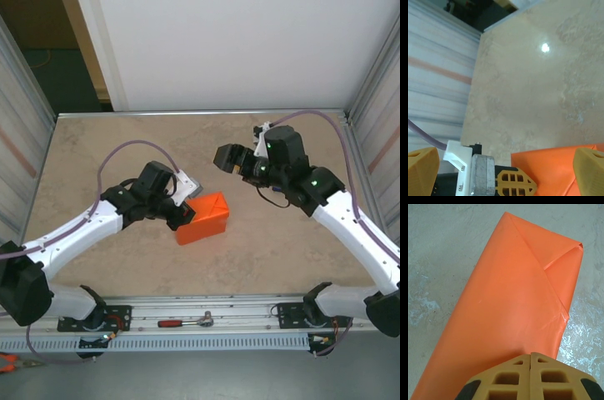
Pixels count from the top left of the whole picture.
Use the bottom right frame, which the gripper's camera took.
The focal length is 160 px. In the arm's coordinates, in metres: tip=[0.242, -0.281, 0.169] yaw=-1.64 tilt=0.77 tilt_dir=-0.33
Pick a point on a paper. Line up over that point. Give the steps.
Paper: pixel (518, 307)
Going straight down, the gripper lands at: (503, 353)
Error right in the picture: about -0.008 m (measured parallel to the ground, though from here the point appears right of the landing spot)
Error up in the picture: about 0.031 m
Picture right, in the arm's axes = (cos(yaw), sin(yaw)) = (cos(-1.64), sin(-1.64)) = (-0.069, -0.998)
Picture up, in the arm's axes = (-sin(yaw), cos(yaw)) = (0.998, -0.069)
Move = error right * picture right + error up * picture up = -0.008 * (-0.069, -0.998) + 0.031 * (0.998, -0.069) = (0.031, 0.006) m
Target = tip + move = (0.242, -0.281) + (0.031, 0.006) = (0.273, -0.275) m
Length of the move = sqrt(0.031^2 + 0.006^2) = 0.032 m
Lined up already (within 0.02 m)? 0.032 >= 0.02, so no
